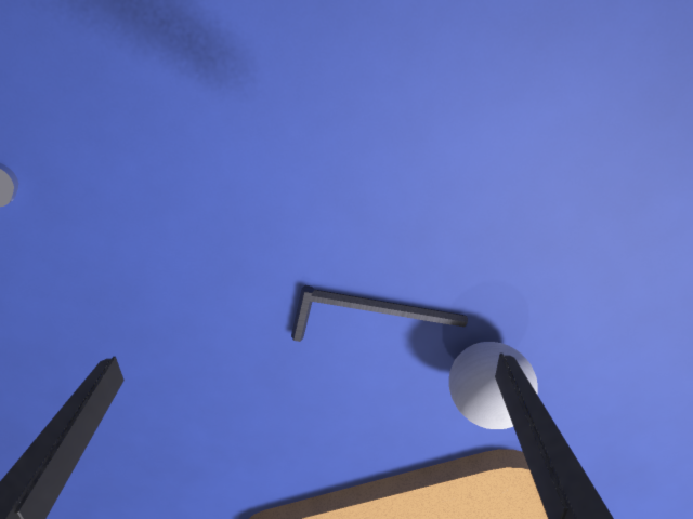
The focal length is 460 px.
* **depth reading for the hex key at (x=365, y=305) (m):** 0.208
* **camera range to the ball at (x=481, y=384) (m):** 0.200
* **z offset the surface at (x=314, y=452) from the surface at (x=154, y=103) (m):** 0.113
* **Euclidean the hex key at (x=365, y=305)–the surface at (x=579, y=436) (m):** 0.167
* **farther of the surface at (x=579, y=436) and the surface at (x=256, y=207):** surface at (x=579, y=436)
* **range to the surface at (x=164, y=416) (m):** 0.255
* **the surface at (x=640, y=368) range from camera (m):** 0.241
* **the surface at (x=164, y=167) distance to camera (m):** 0.175
